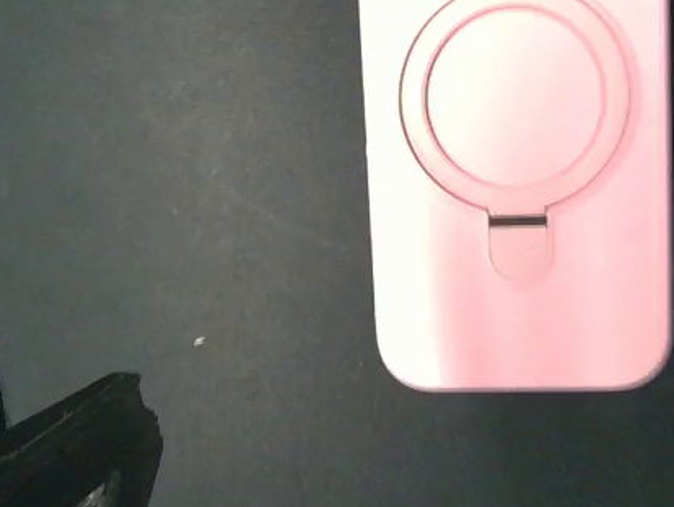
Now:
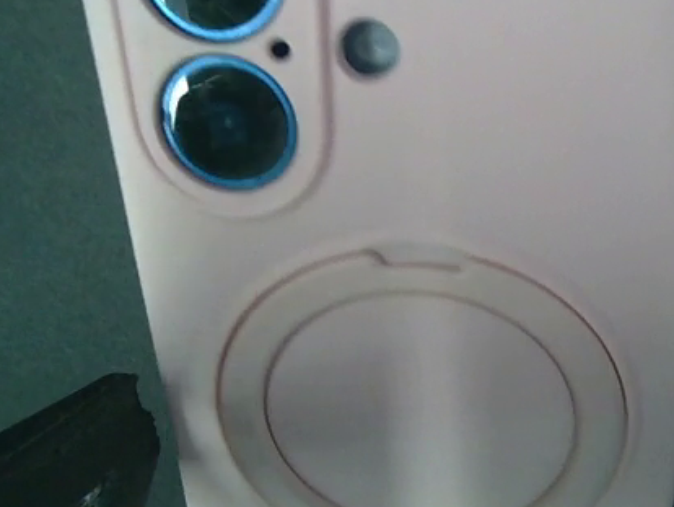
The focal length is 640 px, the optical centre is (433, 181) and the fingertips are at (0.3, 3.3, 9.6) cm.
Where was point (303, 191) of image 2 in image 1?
out of view
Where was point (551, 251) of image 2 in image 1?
out of view
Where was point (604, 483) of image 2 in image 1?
[621, 133]
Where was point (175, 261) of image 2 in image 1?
[384, 2]
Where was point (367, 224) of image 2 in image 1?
out of view
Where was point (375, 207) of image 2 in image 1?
out of view
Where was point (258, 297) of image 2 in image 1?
[427, 20]
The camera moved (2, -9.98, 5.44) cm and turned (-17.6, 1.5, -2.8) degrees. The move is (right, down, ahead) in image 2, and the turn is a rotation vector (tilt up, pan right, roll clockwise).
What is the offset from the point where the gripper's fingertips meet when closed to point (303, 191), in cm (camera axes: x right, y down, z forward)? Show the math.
Match in image 1: out of view, so can't triangulate
Estimated depth ≈ 7.6 cm
Right of the camera = (x − centre x) × depth / focal length = (303 − 433) × 7.6 / 640 = -1.5 cm
Down from the camera = (y − centre y) × depth / focal length = (191 − 181) × 7.6 / 640 = 0.1 cm
From the fingertips = (right, down, depth) − fingertips = (-1.5, 0.1, 7.6) − (0.3, 3.3, 9.6) = (-1.8, -3.2, -2.0) cm
Between the fingers? no
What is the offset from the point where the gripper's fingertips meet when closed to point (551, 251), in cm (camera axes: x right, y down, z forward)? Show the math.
Match in image 1: out of view, so can't triangulate
Estimated depth ≈ 7.8 cm
Right of the camera = (x − centre x) × depth / focal length = (551 − 433) × 7.8 / 640 = 1.4 cm
Down from the camera = (y − centre y) × depth / focal length = (251 − 181) × 7.8 / 640 = 0.9 cm
From the fingertips = (right, down, depth) − fingertips = (1.4, 0.9, 7.8) − (0.3, 3.3, 9.6) = (1.1, -2.4, -1.8) cm
Between the fingers? no
